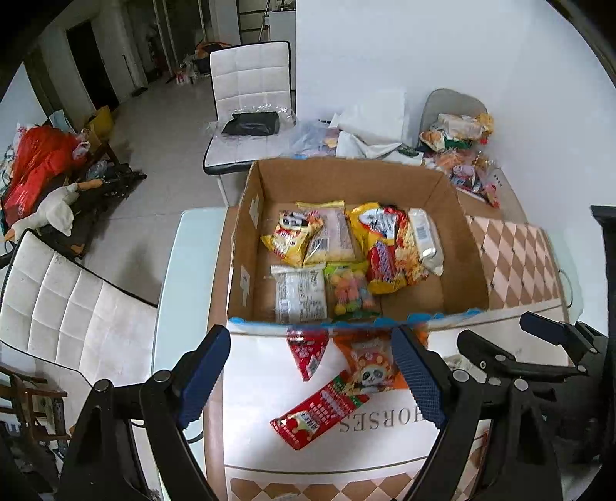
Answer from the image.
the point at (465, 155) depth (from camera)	31.4 in.
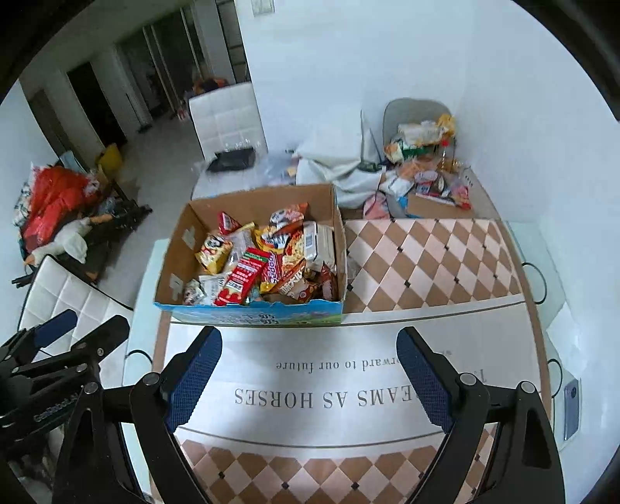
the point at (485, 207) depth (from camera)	33.8 in.
